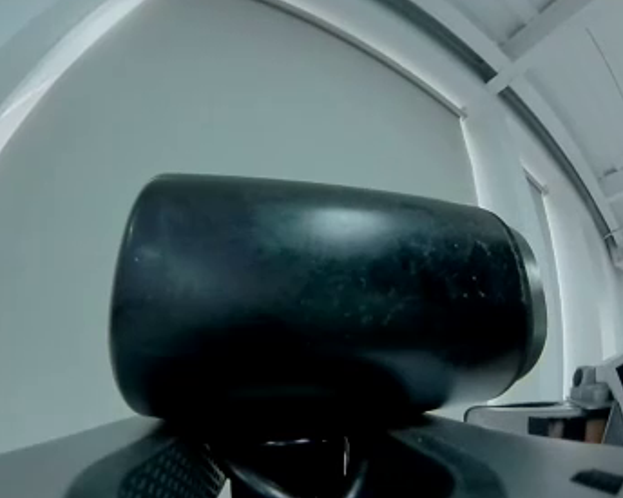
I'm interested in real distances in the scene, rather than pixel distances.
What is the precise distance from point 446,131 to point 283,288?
58.85 inches

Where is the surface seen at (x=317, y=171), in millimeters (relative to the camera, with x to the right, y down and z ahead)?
(19, -215, 744)

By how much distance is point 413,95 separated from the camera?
4.062 ft

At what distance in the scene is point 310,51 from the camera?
964mm

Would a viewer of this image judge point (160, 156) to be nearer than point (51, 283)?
No

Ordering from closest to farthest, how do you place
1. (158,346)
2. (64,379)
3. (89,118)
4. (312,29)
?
(158,346) → (64,379) → (89,118) → (312,29)

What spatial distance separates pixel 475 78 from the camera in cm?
132.4

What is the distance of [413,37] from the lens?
1.114 meters

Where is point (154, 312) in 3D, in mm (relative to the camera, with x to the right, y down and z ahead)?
(-42, 17, 65)

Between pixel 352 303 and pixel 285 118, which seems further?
pixel 285 118

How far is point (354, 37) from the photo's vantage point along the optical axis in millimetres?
1124

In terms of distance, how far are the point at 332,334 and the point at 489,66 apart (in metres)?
2.023

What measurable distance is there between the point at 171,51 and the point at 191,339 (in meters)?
0.935

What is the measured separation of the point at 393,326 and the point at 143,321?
0.070m

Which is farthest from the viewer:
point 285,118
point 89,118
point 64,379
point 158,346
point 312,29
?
point 312,29

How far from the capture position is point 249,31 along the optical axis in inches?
33.41

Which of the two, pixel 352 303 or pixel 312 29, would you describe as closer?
pixel 352 303

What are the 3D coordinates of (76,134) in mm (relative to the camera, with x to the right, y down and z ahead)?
(-514, -267, 465)

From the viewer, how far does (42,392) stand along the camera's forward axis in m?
0.299

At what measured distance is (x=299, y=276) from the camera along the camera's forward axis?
0.073 m

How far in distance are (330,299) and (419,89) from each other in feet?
5.214

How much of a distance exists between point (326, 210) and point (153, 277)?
54 mm

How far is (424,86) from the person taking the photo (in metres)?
1.301
